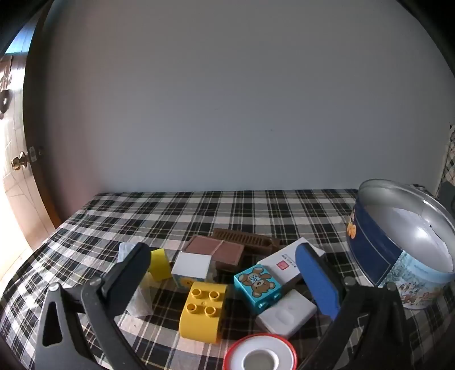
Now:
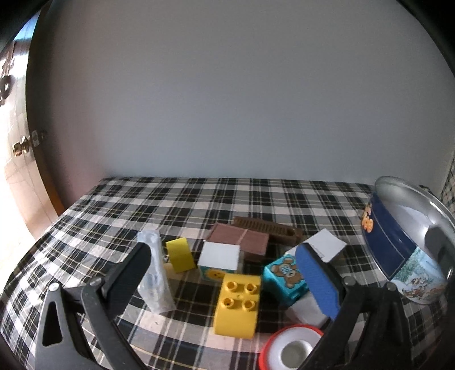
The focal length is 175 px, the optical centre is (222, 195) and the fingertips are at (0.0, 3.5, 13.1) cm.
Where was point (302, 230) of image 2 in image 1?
[280, 240]
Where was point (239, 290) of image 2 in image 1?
[204, 297]
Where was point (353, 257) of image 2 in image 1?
[334, 265]
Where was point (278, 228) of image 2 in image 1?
[255, 239]
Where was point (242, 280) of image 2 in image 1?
[207, 287]
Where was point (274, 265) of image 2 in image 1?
[243, 275]
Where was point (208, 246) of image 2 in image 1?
[182, 256]
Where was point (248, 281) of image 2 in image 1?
[213, 289]
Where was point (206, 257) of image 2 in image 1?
[180, 267]
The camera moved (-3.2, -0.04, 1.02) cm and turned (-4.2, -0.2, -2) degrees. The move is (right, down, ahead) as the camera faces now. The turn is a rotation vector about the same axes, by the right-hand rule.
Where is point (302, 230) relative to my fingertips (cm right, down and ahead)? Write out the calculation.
Same point in image 1: (280, 240)
Lens distortion: too large to triangulate
Depth by eye ≈ 21.7 cm
Right of the camera ≈ 10.9 cm
Down from the camera ≈ 4.8 cm
Offset = (right, down, depth) − fingertips = (10.9, 4.8, 21.7) − (0.0, 3.5, 13.1) = (10.9, 1.3, 8.6) cm
Is that point where the fingertips would close? no
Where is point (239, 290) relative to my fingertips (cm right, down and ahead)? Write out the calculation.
Same point in image 1: (204, 297)
Lens distortion: too large to triangulate
Depth by eye ≈ 12.8 cm
Right of the camera ≈ 1.4 cm
Down from the camera ≈ 7.8 cm
Offset = (right, down, depth) − fingertips = (1.4, 7.8, 12.8) − (0.0, 3.5, 13.1) = (1.4, 4.3, -0.3) cm
Is that point where the fingertips would close? no
